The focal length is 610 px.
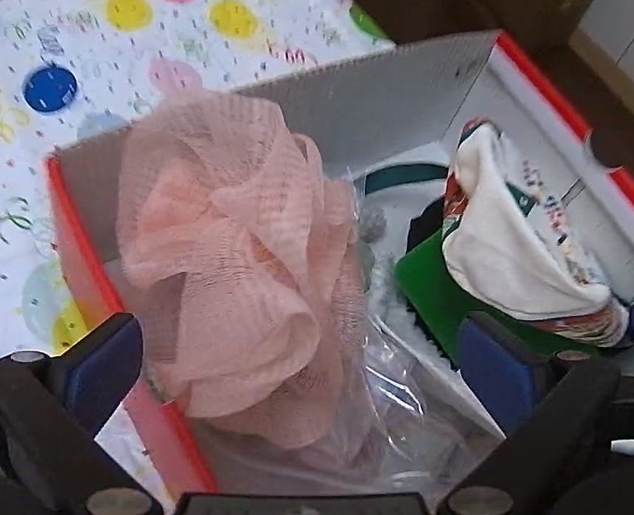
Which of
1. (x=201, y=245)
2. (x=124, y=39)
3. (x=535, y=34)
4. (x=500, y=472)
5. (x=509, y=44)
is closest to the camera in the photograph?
(x=500, y=472)

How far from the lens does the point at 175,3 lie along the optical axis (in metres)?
0.449

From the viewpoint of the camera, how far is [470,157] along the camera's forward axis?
9.34 inches

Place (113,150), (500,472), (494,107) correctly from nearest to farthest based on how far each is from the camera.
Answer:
(500,472) → (113,150) → (494,107)

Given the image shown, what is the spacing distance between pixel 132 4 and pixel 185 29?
0.050 m

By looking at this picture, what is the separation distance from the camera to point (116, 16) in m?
0.426

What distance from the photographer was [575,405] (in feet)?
0.284

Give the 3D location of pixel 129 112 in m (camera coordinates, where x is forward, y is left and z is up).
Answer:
(0.387, 0.124, 0.094)

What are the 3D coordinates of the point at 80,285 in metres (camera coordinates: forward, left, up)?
(0.265, 0.106, -0.015)

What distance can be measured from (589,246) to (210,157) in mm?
253

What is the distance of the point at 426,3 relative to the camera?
181.1 centimetres

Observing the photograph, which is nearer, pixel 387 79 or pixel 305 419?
pixel 305 419

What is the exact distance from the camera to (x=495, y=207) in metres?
0.217

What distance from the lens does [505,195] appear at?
0.214 meters

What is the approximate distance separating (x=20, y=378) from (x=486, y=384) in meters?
0.092

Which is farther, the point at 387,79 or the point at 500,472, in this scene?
the point at 387,79

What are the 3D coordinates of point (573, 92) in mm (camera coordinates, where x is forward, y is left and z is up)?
(1755, -802, 493)

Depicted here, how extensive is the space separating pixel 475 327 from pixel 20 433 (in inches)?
3.79

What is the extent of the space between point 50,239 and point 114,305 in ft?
0.467

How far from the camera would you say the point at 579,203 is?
35.1cm

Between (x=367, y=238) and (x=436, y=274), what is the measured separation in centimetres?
5.7

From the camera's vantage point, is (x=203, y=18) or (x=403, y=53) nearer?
(x=403, y=53)

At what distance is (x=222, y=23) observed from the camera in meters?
0.450
